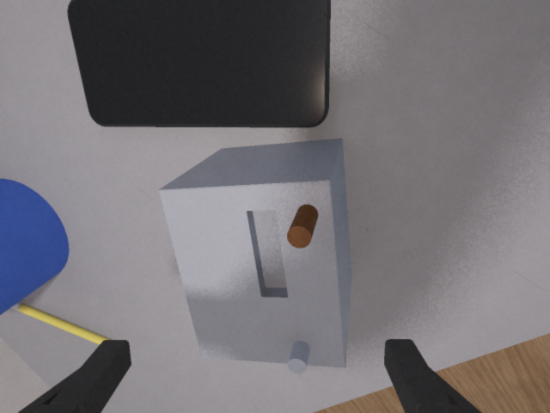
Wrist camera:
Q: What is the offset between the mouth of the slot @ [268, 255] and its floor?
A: 0.3 inches.
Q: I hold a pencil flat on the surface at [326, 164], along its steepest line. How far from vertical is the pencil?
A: 0°.
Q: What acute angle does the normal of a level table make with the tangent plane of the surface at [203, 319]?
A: 90°.
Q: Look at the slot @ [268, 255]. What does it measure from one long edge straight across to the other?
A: 0.5 inches.
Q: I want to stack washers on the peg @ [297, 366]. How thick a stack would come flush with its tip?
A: 0.5 inches.
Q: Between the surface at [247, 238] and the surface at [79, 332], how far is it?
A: 9.6 inches.
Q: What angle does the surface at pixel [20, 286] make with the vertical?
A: 0°.
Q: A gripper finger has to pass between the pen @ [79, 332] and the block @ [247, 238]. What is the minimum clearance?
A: 5.5 inches.
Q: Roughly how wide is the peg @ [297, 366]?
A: 0.3 inches.
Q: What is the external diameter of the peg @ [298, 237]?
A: 0.3 inches.
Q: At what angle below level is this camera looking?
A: 64°.
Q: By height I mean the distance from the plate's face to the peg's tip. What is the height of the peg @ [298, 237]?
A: 0.8 inches.
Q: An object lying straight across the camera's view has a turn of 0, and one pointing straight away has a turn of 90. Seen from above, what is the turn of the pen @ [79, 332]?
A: 16°.
